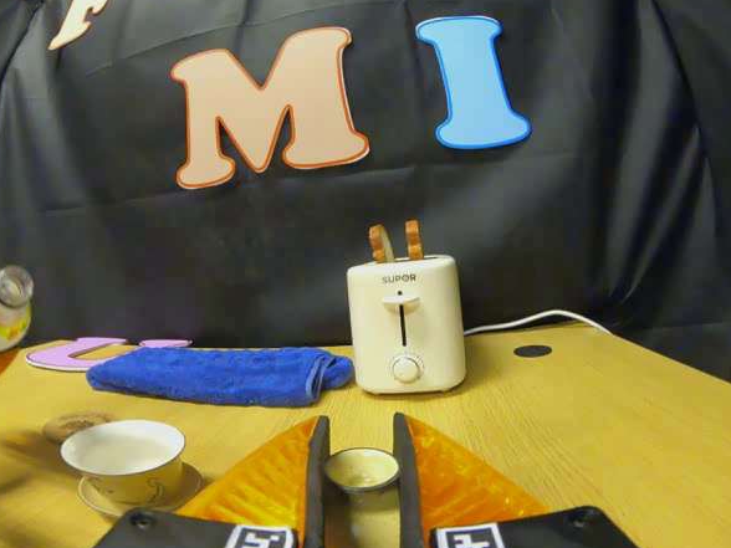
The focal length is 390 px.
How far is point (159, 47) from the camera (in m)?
0.785
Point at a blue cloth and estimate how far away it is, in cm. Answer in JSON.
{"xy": [279, 378], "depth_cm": 46.4}
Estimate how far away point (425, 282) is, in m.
0.423
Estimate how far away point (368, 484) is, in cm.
9.2
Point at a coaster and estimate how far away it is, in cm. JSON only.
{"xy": [195, 477], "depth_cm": 22.6}
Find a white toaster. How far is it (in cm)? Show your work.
Location: (405, 313)
Edges: (350, 330), (462, 320)
Size in the image = sqrt((462 - 350)**2 + (330 - 320)**2) = 112 px
True size ~ 13.0 cm
Depth = focal length * true size / size in the image = 390 * 13.0 / 112 = 45.3 cm
